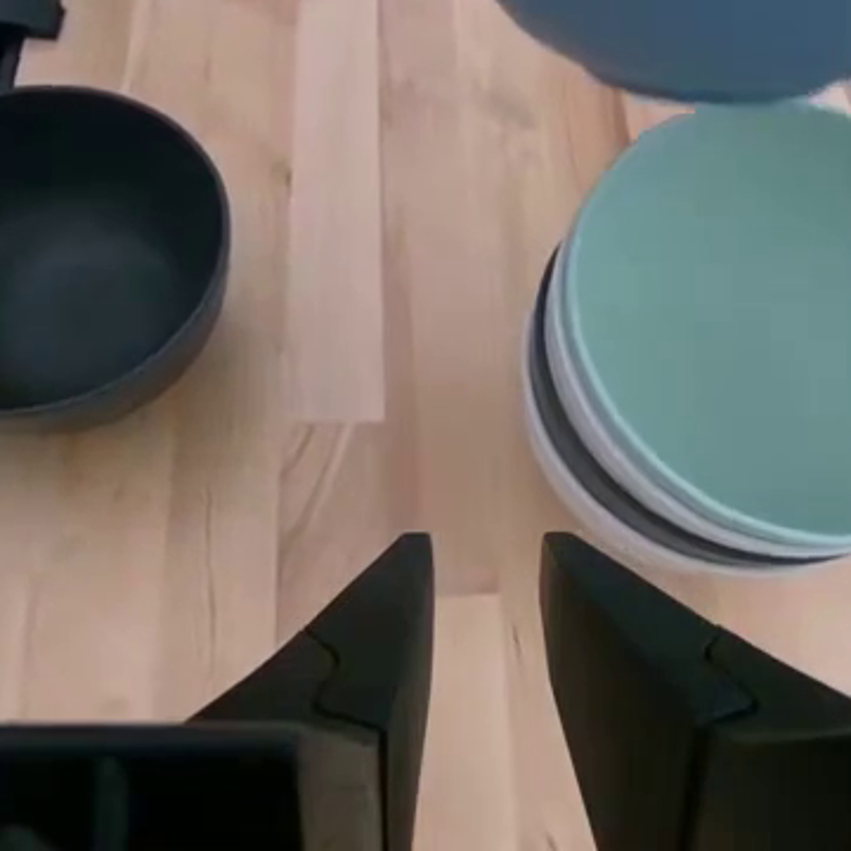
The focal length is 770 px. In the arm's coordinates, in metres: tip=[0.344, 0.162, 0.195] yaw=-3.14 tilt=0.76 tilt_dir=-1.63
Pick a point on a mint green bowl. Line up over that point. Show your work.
Mint green bowl: pixel (797, 320)
Going straight down, the gripper lands at: (422, 686)
Error right in the picture ≈ 0.130 m
Error up in the picture ≈ 0.120 m
Picture right, in the arm's axes = (cos(yaw), sin(yaw)) = (cos(-3.14), sin(-3.14)) = (-1.000, -0.002)
Picture up, in the arm's axes = (-sin(yaw), cos(yaw)) = (0.002, -1.000)
Move = error right × picture right + error up × picture up = 0.130 × (-1.000, -0.002) + 0.120 × (0.002, -1.000) = (-0.130, -0.120) m
New position = tip + move = (0.344, 0.162) + (-0.130, -0.120) = (0.214, 0.042) m
Length of the move = √((-0.130)² + (-0.120)²) = 0.177 m
Lined up before the move (within 0.02 m)? 0.177 ≥ 0.02, so no
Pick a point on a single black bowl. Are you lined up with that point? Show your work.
Single black bowl: pixel (24, 247)
Going straight down, the gripper lands at: (422, 686)
Error right in the picture ≈ -0.178 m
Error up in the picture ≈ 0.180 m
Picture right, in the arm's axes = (cos(yaw), sin(yaw)) = (cos(-3.14), sin(-3.14)) = (-1.000, -0.002)
Picture up, in the arm's axes = (-sin(yaw), cos(yaw)) = (0.002, -1.000)
Move = error right × picture right + error up × picture up = -0.178 × (-1.000, -0.002) + 0.180 × (0.002, -1.000) = (0.178, -0.180) m
New position = tip + move = (0.344, 0.162) + (0.178, -0.180) = (0.522, -0.018) m
Length of the move = √(0.178² + (-0.180)²) = 0.253 m
Lined up (within 0.02 m)? 0.253 ≥ 0.02, so no
